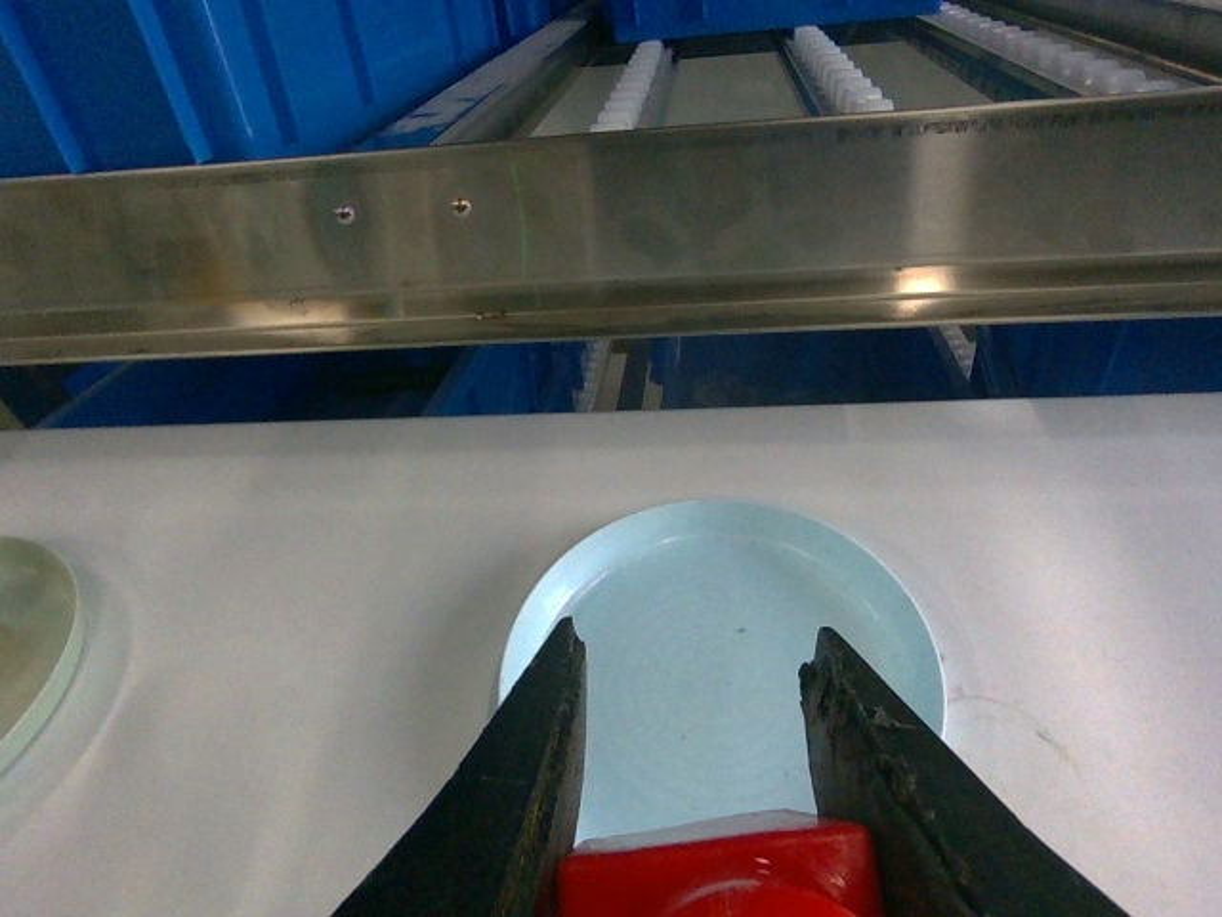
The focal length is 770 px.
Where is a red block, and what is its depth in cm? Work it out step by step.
Pixel: (716, 870)
Opposite edges: (560, 869), (875, 869)
Apparent span = 875 − 560 = 315 px
Real span ≈ 3.1 cm
Distance from the camera = focal length × real span / apparent span = 770 × 3.1 / 315 = 7.6 cm
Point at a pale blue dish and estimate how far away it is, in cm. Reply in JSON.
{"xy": [850, 614], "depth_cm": 35.6}
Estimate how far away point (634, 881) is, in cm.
7.2
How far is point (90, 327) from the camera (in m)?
0.423
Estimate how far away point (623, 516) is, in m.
0.418
